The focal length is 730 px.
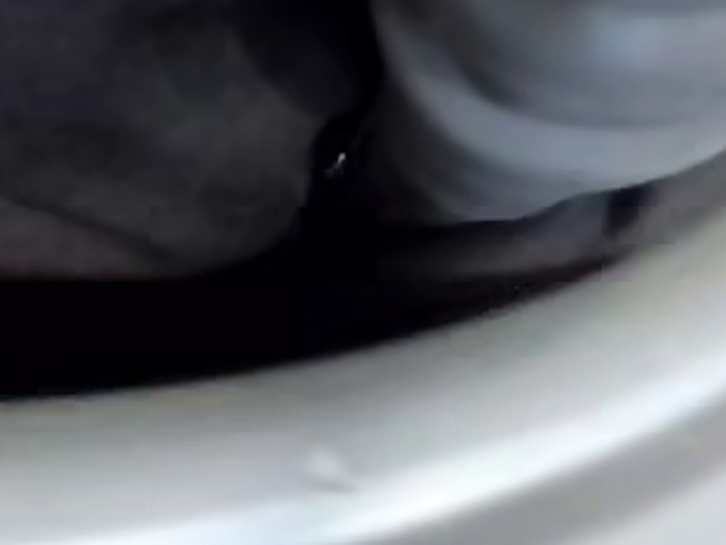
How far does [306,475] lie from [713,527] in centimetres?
4.6

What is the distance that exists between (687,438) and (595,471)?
0.51 inches

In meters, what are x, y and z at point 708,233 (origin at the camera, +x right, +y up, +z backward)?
(0.040, 0.004, -0.088)

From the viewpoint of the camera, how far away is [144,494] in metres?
0.065

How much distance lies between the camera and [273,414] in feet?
0.233

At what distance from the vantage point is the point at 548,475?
0.076 metres

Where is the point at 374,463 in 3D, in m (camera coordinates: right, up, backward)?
(0.001, -0.019, -0.072)

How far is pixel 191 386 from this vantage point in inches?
2.84

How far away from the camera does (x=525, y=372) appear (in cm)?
7.8

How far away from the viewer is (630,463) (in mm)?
80

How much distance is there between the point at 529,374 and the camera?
0.078 m

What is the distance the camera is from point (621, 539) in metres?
0.077

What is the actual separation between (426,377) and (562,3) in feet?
0.122

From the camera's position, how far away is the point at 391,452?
0.072 m

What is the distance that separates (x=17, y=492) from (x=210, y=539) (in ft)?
0.057

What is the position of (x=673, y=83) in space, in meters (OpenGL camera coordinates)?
(0.027, 0.017, -0.067)
